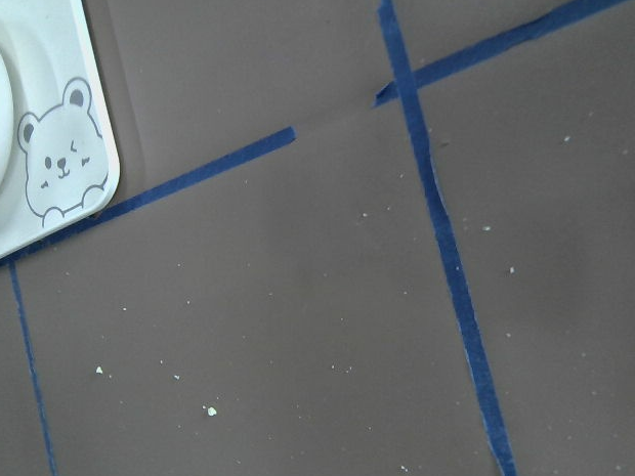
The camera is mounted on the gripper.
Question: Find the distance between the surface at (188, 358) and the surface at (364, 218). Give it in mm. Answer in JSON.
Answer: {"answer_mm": 173}

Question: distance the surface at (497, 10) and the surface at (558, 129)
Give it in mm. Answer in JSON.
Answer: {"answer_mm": 69}

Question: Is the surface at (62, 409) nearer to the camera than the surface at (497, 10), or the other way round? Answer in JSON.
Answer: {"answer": "surface at (497, 10)"}

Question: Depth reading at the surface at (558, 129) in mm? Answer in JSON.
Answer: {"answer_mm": 229}

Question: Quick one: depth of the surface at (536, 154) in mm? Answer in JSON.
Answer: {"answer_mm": 234}

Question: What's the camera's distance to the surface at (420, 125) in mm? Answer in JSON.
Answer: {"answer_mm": 260}

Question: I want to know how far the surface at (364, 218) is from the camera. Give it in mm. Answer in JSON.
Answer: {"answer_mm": 279}

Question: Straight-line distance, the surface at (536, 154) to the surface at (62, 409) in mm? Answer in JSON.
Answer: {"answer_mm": 433}

